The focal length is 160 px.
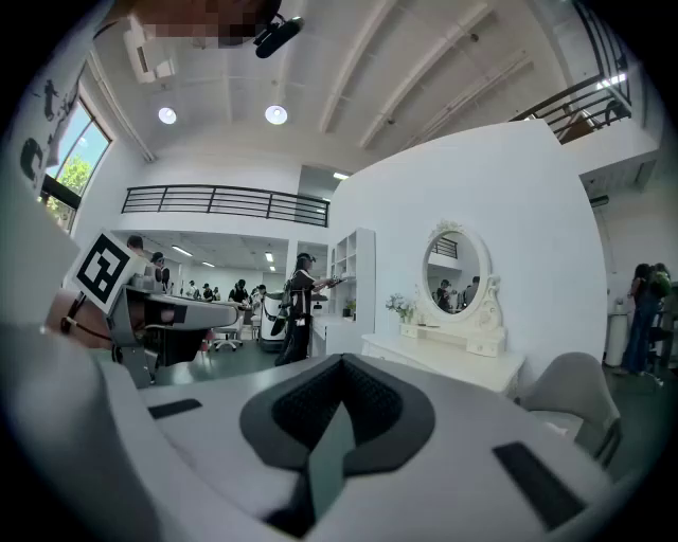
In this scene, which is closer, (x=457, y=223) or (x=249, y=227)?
(x=457, y=223)

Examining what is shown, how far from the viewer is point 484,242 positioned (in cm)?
76.9

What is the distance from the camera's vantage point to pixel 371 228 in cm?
198.0

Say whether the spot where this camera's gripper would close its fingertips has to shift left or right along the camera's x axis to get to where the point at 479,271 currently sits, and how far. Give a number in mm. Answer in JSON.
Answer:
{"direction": "right", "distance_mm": 850}

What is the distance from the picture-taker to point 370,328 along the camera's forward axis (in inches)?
70.08

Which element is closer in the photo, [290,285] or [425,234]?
[425,234]

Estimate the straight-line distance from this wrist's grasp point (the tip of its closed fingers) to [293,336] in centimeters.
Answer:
208.2

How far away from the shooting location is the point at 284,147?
3825mm

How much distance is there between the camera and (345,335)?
5.497 feet

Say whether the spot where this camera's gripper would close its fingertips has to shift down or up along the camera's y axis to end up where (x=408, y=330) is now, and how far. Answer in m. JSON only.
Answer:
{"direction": "down", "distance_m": 0.392}

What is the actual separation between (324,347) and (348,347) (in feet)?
0.847

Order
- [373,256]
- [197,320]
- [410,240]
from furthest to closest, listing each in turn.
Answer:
[373,256], [410,240], [197,320]

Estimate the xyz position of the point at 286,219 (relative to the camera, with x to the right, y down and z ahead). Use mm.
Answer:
(-1305, -1270, 3585)

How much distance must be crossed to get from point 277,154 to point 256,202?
1831mm

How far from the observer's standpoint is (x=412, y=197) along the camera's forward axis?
1349 millimetres

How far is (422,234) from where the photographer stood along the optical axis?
48.93 inches

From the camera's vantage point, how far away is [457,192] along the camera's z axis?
0.935 metres

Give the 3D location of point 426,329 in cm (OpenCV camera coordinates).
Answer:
(59.3, 39.8, 100.2)

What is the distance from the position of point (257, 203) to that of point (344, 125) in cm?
349.0

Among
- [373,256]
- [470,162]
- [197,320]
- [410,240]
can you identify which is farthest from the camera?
[373,256]

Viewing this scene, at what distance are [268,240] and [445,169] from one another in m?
3.572

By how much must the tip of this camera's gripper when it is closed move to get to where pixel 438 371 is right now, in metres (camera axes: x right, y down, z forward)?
(0.404, 0.351, 0.428)

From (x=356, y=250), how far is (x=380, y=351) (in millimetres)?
1165

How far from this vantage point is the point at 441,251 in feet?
3.516

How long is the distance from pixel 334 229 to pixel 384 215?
167.9 centimetres

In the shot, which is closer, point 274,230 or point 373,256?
point 373,256

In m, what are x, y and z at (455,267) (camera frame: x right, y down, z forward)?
(0.784, -0.038, 0.965)
